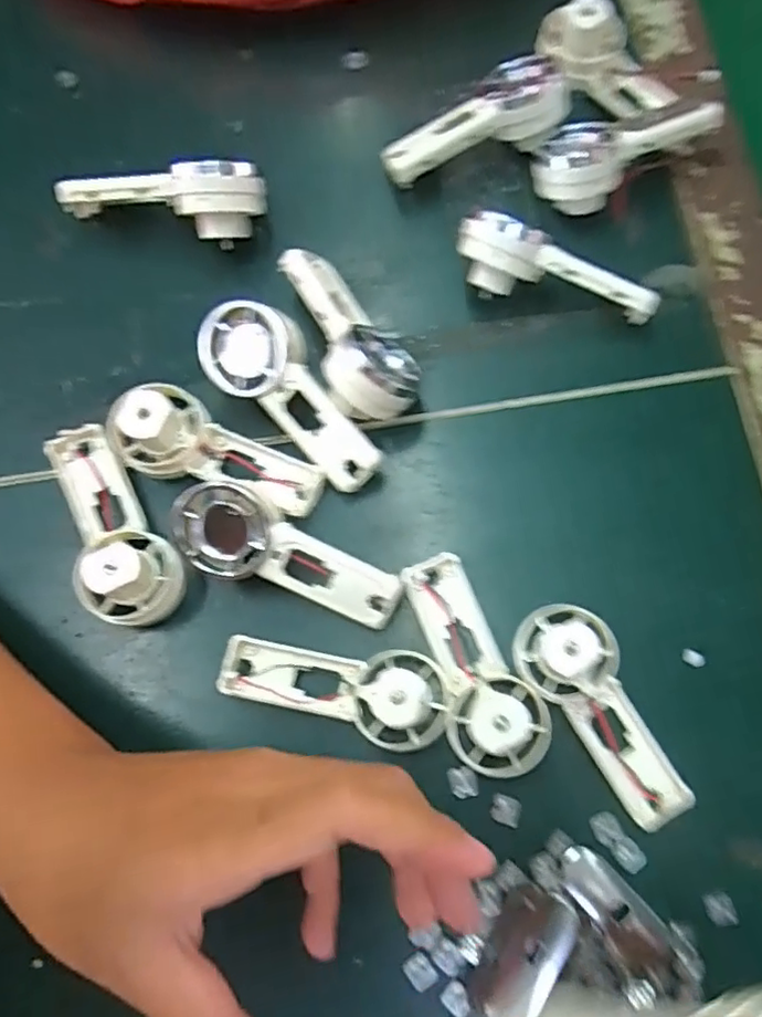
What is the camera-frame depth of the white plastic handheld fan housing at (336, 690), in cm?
26.7
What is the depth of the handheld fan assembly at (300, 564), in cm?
28.3
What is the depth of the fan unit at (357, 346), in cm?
30.5
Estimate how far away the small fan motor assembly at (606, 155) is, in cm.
32.8
